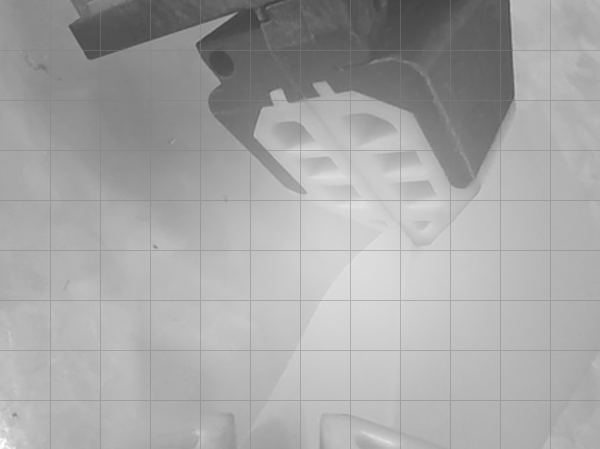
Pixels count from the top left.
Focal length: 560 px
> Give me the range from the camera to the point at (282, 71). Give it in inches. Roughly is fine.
4 inches.
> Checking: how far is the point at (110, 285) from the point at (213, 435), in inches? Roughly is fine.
3 inches.
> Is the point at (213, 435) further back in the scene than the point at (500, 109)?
No.
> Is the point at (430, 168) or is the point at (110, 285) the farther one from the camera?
The point at (110, 285).
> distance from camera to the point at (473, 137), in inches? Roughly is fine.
4 inches.
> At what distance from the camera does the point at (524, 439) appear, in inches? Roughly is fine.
7 inches.
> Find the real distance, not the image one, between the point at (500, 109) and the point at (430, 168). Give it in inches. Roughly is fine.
1 inch.
